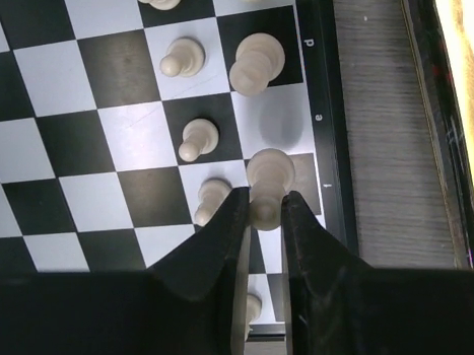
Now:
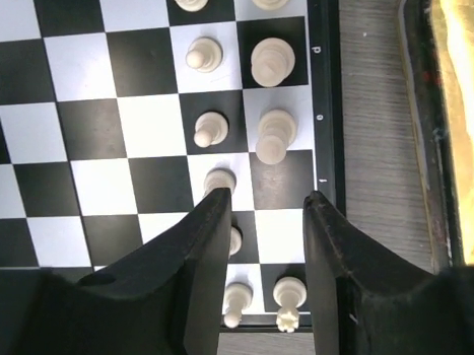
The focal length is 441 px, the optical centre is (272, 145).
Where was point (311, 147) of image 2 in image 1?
[311, 150]
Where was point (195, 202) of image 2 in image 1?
[193, 212]
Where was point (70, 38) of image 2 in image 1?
[40, 48]
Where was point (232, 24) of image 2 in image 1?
[213, 20]
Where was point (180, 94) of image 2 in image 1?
[163, 102]
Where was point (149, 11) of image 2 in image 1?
[120, 13]
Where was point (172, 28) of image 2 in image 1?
[147, 30]
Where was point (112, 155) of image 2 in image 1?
[100, 169]
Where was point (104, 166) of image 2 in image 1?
[93, 181]
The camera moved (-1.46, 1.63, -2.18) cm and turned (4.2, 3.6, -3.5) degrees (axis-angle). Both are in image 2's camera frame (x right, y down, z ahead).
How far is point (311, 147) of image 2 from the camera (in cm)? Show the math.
Match in image 1: (311, 150)
Lens distortion: small
With the camera's turn undone = (311, 150) rotated by (-4.2, -3.6, 3.5) degrees = (282, 184)
Disparity in y = 184 - 147 = 37 px
Pixels from centre = 184 - 145 = 39 px
Depth = (focal length * move down - pixels from centre * move ahead) / disparity = (441 * 1.63 - 39 * (-2.18)) / 37 = (718.83 - (-85.02)) / 37 = 803.85 / 37 = 21.7 cm
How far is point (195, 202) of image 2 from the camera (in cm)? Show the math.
Match in image 1: (193, 212)
Lens distortion: small
With the camera's turn undone = (193, 212) rotated by (-4.2, -3.6, 3.5) degrees = (158, 241)
Disparity in y = 241 - 202 = 39 px
Pixels from centre = 241 - 145 = 96 px
Depth = (focal length * move down - pixels from centre * move ahead) / disparity = (441 * 1.63 - 96 * (-2.18)) / 39 = (718.83 - (-209.28)) / 39 = 928.11 / 39 = 23.8 cm
